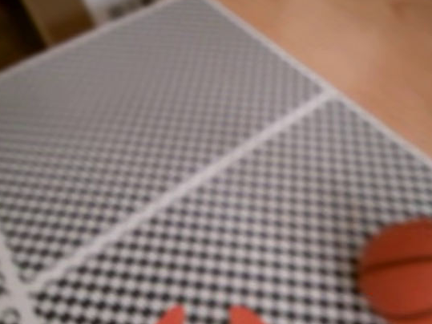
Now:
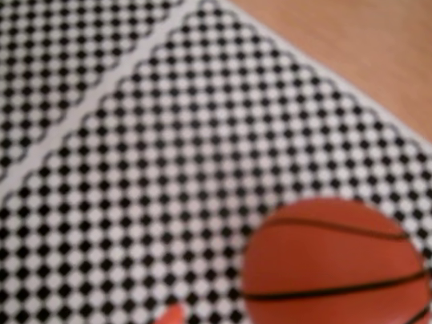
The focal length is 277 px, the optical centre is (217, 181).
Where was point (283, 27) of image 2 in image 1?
[385, 120]
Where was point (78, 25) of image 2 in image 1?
[248, 100]
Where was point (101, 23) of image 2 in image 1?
[263, 101]
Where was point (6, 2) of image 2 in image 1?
[205, 79]
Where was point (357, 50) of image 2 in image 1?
out of view
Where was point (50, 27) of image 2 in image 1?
[231, 98]
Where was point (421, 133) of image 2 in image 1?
out of view
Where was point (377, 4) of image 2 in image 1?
out of view
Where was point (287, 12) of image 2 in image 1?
[389, 111]
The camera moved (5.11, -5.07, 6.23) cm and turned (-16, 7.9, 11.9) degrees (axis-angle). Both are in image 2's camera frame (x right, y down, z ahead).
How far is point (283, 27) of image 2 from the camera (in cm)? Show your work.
In image 1: (385, 120)
Lens distortion: small
Corrected for the turn = (385, 120) rotated by (16, -7.9, -11.9) degrees = (329, 7)
Disparity in x = 329 - 283 = 46 px
Pixels from centre = 329 - 217 = 112 px
Depth = (focal length * move right - pixels from centre * move ahead) / disparity = (277 * 5.11 - 112 * 6.23) / 46 = (1415.47 - 697.76) / 46 = 717.71 / 46 = 15.6 cm
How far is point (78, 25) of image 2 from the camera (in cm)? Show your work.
In image 1: (248, 100)
Lens distortion: small
Corrected for the turn = (248, 100) rotated by (16, -7.9, -11.9) degrees = (183, 5)
Disparity in x = 183 - 78 = 105 px
Pixels from centre = 183 - 217 = -34 px
Depth = (focal length * move right - pixels from centre * move ahead) / disparity = (277 * 5.11 - (-34) * 6.23) / 105 = (1415.47 - (-211.82)) / 105 = 1627.29 / 105 = 15.5 cm
